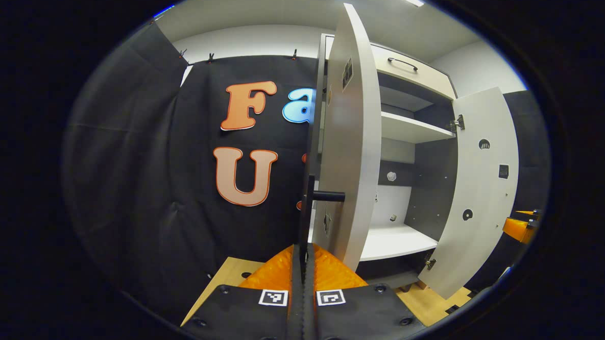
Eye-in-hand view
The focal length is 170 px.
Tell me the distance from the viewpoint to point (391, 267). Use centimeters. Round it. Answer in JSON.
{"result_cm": 54}
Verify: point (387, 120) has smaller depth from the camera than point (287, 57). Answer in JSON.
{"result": true}
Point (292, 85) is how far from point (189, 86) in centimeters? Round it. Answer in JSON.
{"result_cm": 63}
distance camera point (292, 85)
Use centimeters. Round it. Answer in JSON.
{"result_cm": 77}
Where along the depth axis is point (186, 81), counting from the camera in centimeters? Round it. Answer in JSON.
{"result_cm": 65}
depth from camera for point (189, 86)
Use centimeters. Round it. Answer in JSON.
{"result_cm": 67}
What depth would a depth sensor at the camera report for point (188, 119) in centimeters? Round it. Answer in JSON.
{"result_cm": 69}
